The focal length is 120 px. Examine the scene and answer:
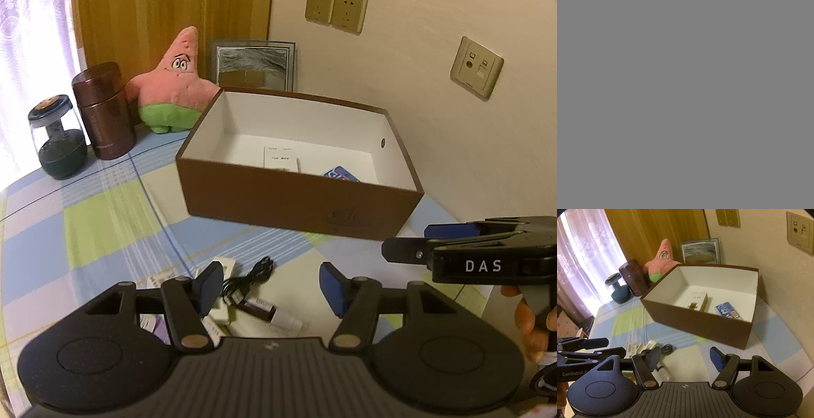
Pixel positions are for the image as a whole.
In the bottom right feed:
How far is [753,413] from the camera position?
3.3 centimetres

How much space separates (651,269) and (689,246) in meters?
0.233

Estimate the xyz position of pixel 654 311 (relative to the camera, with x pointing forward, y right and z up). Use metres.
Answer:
(0.382, -0.100, 0.031)

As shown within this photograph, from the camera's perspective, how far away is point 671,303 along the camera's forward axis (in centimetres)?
49.5

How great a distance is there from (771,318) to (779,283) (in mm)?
120

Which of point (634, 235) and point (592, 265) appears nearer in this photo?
point (634, 235)

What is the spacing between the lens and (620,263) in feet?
4.105

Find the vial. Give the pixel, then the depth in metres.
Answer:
(663, 371), 0.295 metres

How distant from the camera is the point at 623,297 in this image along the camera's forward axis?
0.603 meters

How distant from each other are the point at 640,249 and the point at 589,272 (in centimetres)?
121.4

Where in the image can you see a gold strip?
(692, 306)

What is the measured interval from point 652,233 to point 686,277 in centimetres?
31.9

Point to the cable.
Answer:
(668, 348)

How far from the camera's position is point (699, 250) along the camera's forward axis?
549 millimetres

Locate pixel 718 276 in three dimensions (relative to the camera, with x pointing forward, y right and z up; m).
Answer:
(0.428, 0.129, 0.171)

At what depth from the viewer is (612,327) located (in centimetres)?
50.7

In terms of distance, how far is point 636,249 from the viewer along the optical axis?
0.531 meters

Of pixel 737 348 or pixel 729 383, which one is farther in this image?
pixel 737 348

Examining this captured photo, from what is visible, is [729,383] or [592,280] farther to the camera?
[592,280]

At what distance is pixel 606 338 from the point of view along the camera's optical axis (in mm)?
198
